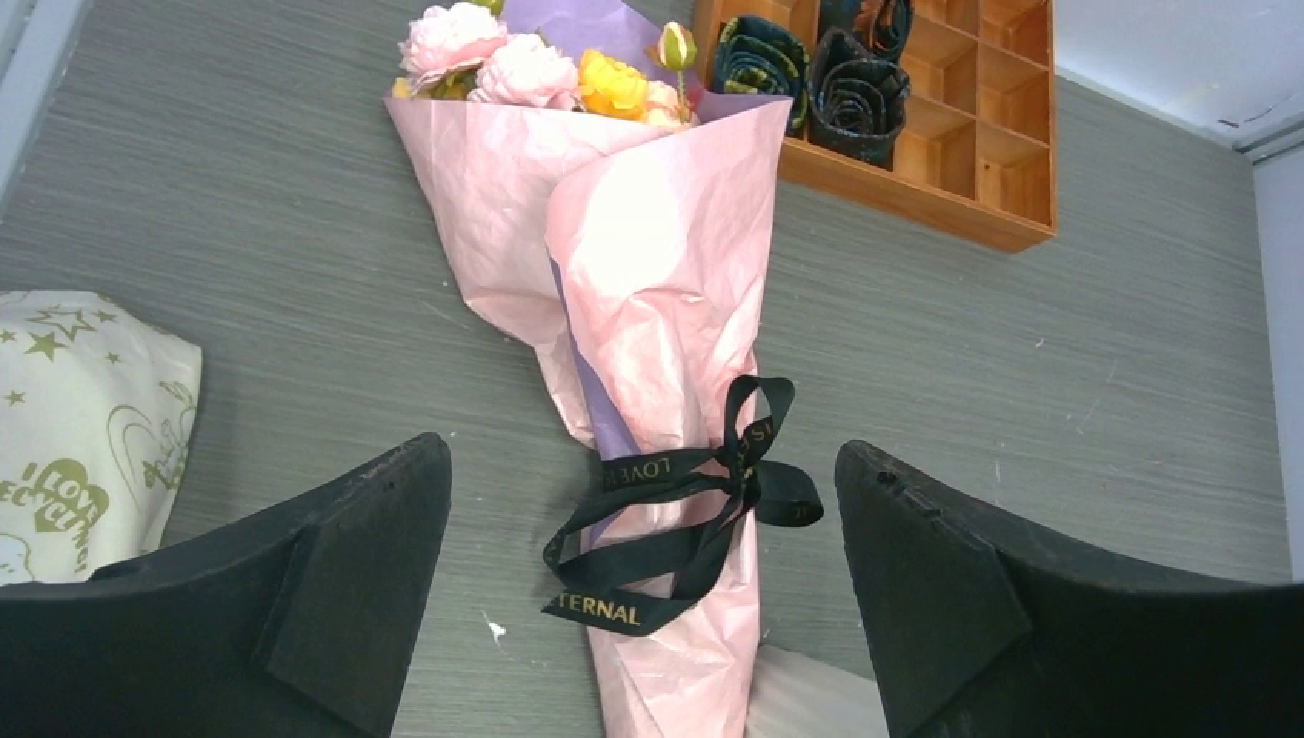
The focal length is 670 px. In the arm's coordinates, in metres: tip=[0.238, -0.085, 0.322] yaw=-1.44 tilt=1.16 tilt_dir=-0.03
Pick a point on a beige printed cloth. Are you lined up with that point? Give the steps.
Beige printed cloth: at (97, 372)
Where the gripper would land if it went straight down: (484, 514)
Offset right in the picture ≈ -0.192 m
Offset up in the picture ≈ 0.060 m
Picture right, in the arm's axes = (cos(yaw), sin(yaw)) = (cos(-1.44), sin(-1.44)) = (0.130, -0.991)
Picture up, in the arm's axes = (-sin(yaw), cos(yaw)) = (0.991, 0.130)
Move = offset right × picture right + offset up × picture up = -0.192 × (0.130, -0.991) + 0.060 × (0.991, 0.130) = (0.034, 0.198) m
New position = tip + move = (0.238, -0.085) + (0.034, 0.198) = (0.272, 0.113) m
Length of the move = √(0.034² + 0.198²) = 0.201 m
Lined up (within 0.02 m)? 0.201 ≥ 0.02, so no
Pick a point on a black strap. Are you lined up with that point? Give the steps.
Black strap: at (768, 488)
Where the gripper would land if it went straight down: (484, 514)
Offset right in the picture ≈ 0.162 m
Offset up in the picture ≈ 0.015 m
Picture right, in the arm's axes = (cos(yaw), sin(yaw)) = (cos(-1.44), sin(-1.44)) = (0.130, -0.991)
Picture up, in the arm's axes = (-sin(yaw), cos(yaw)) = (0.991, 0.130)
Move = offset right × picture right + offset up × picture up = 0.162 × (0.130, -0.991) + 0.015 × (0.991, 0.130) = (0.036, -0.159) m
New position = tip + move = (0.238, -0.085) + (0.036, -0.159) = (0.274, -0.244) m
Length of the move = √(0.036² + (-0.159)²) = 0.163 m
Lined up (within 0.02 m)? 0.163 ≥ 0.02, so no
